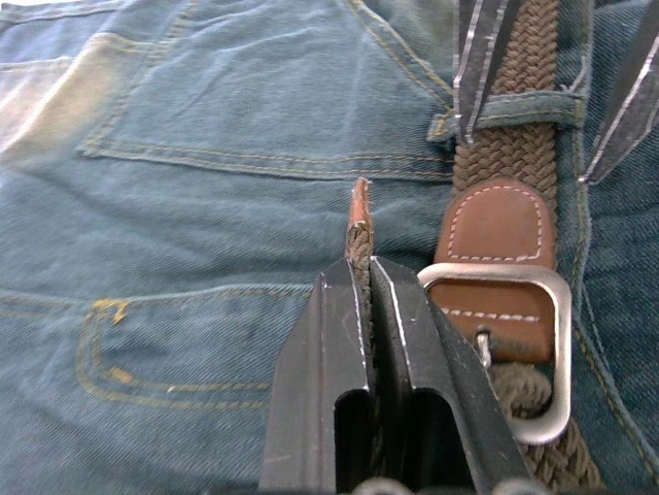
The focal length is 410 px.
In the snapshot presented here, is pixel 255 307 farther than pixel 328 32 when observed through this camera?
No

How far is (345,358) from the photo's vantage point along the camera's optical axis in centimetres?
6.2

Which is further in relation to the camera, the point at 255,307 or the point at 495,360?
the point at 255,307

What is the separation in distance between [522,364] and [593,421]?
0.026 meters

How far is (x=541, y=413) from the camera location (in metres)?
0.091

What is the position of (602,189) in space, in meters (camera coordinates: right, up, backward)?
(0.088, 0.017, -0.127)

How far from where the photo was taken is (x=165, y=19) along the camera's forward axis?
0.278 metres

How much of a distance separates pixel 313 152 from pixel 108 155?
0.116 metres

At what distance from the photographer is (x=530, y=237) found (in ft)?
0.372

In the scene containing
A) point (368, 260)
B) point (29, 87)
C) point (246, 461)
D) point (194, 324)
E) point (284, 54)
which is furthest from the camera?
point (29, 87)

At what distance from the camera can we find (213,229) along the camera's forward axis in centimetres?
16.8

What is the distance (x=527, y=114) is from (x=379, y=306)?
9.6cm

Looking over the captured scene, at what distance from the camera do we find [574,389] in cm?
10.4

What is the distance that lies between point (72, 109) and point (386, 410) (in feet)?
0.870

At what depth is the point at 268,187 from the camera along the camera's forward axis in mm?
175

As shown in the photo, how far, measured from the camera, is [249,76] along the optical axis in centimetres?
22.1

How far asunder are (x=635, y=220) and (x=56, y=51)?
0.381 meters

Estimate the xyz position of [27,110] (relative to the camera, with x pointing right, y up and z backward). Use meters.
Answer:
(-0.200, 0.089, -0.270)

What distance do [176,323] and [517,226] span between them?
0.118m

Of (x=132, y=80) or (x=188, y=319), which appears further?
(x=132, y=80)

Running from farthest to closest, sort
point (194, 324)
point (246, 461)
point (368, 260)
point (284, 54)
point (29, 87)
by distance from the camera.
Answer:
point (29, 87), point (284, 54), point (194, 324), point (246, 461), point (368, 260)

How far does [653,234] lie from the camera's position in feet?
0.381

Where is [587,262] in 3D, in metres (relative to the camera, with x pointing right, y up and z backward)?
(0.079, -0.006, -0.121)
